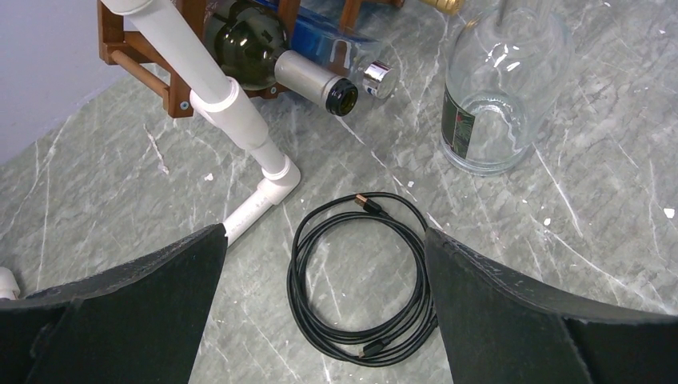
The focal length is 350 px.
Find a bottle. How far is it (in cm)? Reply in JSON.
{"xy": [512, 50], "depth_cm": 24.3}
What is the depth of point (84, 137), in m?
0.531
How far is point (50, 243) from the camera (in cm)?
47.4
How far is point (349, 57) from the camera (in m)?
0.357
